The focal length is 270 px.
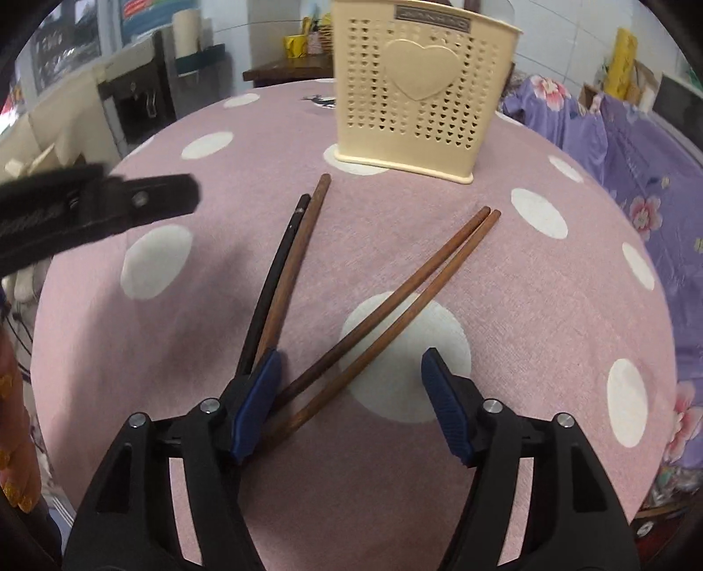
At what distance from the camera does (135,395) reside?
10.4 cm

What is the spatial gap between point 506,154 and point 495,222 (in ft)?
0.544

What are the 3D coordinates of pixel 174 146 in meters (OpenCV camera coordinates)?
(-0.238, -0.185, 0.272)

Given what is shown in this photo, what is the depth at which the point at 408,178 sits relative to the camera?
0.717ft

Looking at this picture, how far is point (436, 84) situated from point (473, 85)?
2.9 cm

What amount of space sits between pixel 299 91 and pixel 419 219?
0.392 metres

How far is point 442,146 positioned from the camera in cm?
19.9

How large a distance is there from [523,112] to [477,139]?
1.934ft

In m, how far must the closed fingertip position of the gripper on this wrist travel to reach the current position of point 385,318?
0.027

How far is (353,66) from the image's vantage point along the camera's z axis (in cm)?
15.5

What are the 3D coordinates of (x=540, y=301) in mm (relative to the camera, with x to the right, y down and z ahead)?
(127, 12, 149)

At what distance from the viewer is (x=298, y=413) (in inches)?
4.31

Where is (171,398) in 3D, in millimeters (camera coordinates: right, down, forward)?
(-92, 59, 107)

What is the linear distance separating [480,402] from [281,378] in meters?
0.086

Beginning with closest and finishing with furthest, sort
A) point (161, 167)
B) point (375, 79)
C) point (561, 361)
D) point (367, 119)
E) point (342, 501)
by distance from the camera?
point (342, 501)
point (561, 361)
point (375, 79)
point (367, 119)
point (161, 167)

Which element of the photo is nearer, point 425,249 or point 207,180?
point 425,249

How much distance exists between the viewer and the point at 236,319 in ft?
0.445

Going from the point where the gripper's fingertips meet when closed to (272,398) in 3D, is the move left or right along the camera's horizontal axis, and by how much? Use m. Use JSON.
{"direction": "left", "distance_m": 0.032}

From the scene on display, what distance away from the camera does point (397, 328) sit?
0.135m

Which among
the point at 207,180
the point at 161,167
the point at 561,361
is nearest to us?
the point at 561,361

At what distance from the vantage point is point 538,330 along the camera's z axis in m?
0.136

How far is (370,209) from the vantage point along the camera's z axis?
19.0 centimetres

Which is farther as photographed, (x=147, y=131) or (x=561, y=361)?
(x=147, y=131)

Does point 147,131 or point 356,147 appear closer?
point 356,147

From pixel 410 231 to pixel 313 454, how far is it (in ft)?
0.480

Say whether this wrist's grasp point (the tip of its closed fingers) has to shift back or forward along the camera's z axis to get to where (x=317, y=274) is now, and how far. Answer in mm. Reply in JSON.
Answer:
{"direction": "forward", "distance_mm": 25}

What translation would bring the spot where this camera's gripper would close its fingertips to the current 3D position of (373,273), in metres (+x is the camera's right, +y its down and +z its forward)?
(0.012, -0.042, 0.027)
